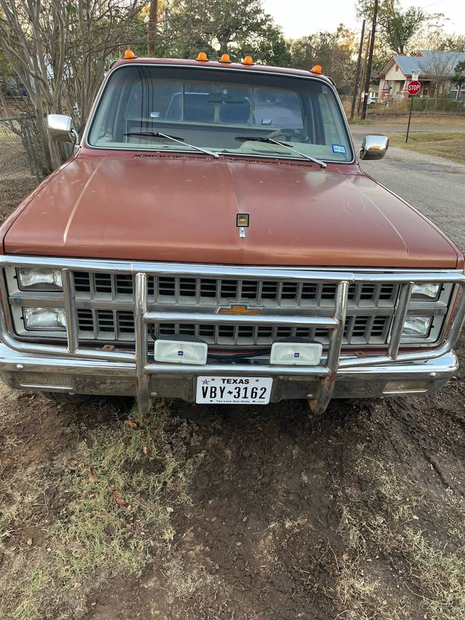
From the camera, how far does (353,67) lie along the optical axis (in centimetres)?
5416

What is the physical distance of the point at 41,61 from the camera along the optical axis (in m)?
7.44

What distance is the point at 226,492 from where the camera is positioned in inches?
102

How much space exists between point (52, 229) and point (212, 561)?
1.72m

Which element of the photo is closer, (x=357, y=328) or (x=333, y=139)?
(x=357, y=328)

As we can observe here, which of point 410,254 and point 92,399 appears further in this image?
point 92,399

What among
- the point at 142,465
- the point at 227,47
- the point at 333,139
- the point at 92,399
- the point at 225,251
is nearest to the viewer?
the point at 225,251

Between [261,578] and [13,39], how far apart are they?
8.06 meters

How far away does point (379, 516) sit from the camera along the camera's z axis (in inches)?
97.8

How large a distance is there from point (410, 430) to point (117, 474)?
193 centimetres

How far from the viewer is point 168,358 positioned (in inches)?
87.5

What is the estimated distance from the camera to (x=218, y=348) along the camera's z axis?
2.37m

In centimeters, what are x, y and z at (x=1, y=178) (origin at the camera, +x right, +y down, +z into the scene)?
(-477, -273, 970)

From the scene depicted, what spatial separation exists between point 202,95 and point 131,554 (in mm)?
3214

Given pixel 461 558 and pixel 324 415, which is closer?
pixel 461 558

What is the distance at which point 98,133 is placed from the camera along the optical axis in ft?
11.5

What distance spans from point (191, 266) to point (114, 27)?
7.92 m

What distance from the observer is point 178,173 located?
2.90 m

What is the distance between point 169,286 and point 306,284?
67 cm

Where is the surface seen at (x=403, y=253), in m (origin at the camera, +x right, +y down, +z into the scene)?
(0.83, -0.27, 2.27)

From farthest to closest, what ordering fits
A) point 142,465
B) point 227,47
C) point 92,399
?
point 227,47, point 92,399, point 142,465

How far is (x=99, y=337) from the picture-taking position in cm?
234

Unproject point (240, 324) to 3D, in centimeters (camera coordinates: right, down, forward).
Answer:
(3, 7, 216)
